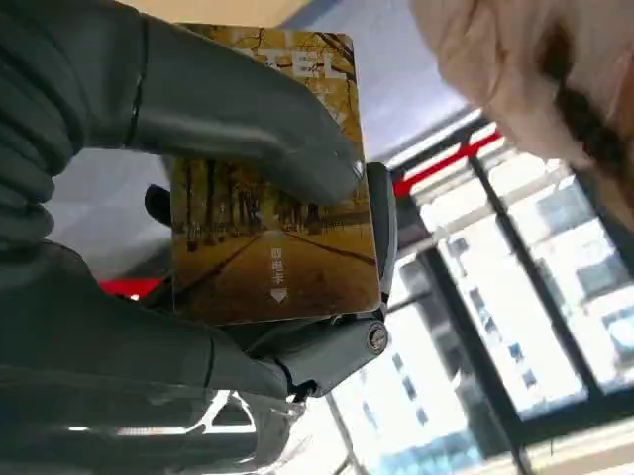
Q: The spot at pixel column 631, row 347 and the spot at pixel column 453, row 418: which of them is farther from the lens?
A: spot at pixel column 453, row 418
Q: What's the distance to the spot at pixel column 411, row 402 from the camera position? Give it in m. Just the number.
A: 3.09
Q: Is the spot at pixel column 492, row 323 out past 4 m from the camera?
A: no
